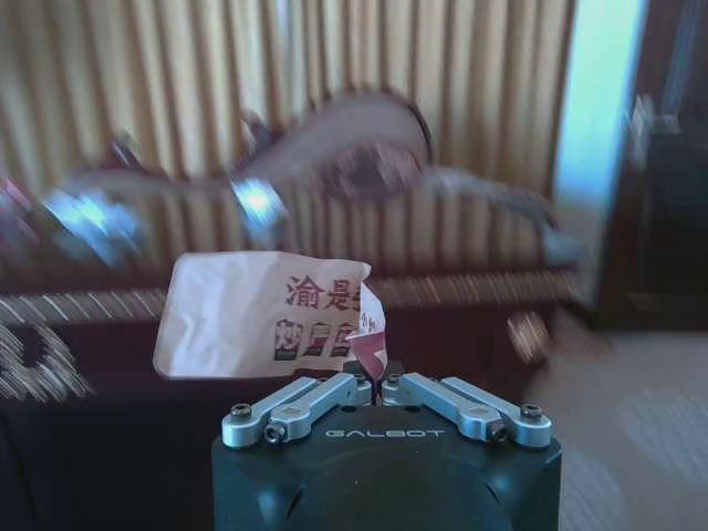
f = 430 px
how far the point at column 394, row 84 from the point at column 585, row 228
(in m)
1.295 m
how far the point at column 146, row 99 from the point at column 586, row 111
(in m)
2.237 m
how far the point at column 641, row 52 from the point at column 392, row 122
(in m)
0.984 m
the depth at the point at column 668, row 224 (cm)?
179.8 cm
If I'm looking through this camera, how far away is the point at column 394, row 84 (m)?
2.472 m
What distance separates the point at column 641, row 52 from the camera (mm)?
1641 mm
